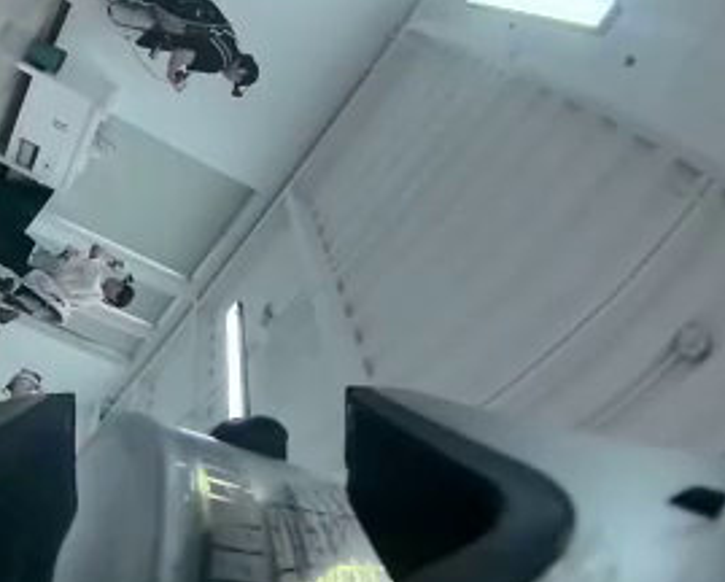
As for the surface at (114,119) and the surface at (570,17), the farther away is the surface at (114,119).
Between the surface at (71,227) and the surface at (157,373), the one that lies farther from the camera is the surface at (157,373).
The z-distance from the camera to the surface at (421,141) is 2.93 metres.
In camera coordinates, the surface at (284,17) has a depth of 2.93 metres.
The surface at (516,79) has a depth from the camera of 2.41 metres.
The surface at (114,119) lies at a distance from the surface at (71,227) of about 1.44 metres.
